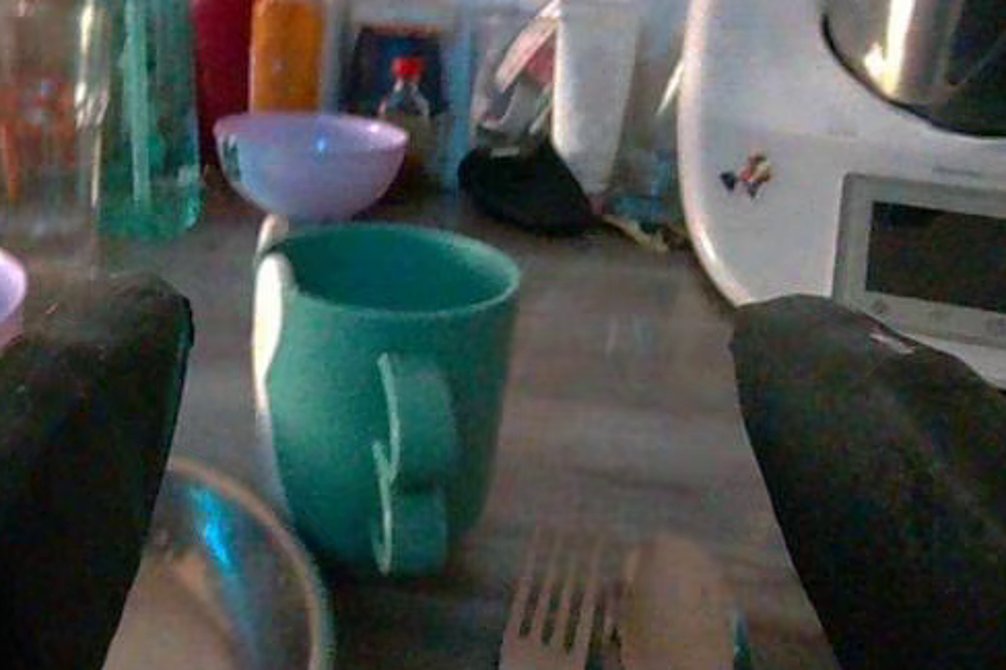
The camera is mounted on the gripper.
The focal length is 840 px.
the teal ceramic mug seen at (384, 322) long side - 11 cm
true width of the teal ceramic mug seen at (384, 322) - 7 cm
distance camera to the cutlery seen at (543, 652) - 22 cm
